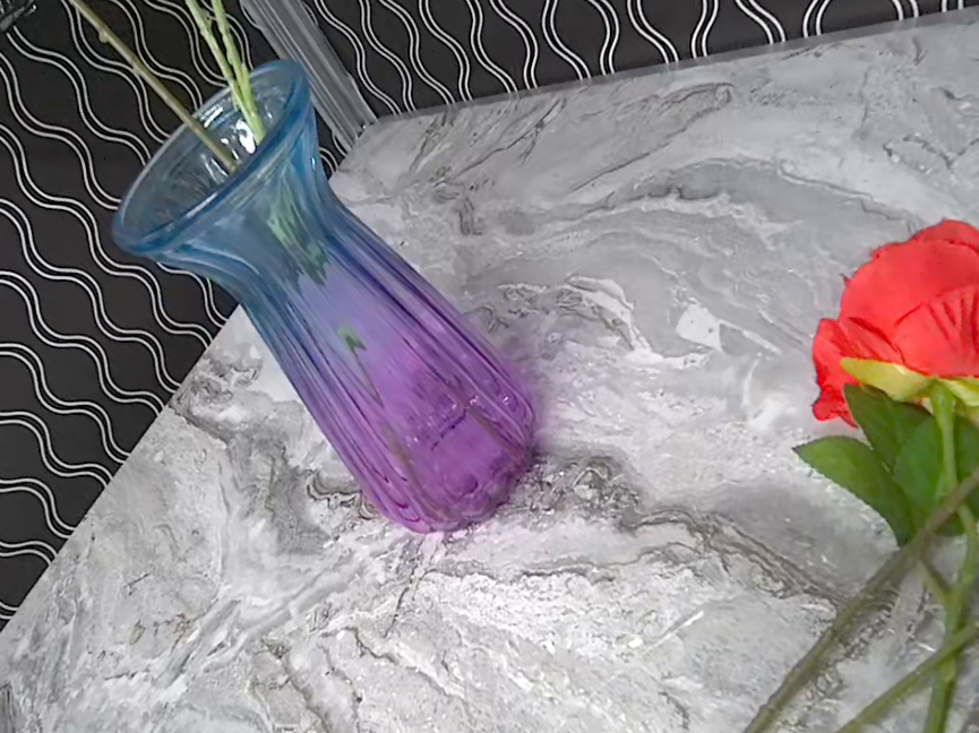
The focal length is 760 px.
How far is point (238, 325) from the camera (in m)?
0.707
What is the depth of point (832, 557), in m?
0.305
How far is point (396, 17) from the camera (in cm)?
73.1
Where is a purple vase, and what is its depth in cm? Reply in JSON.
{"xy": [415, 397], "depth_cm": 35.8}
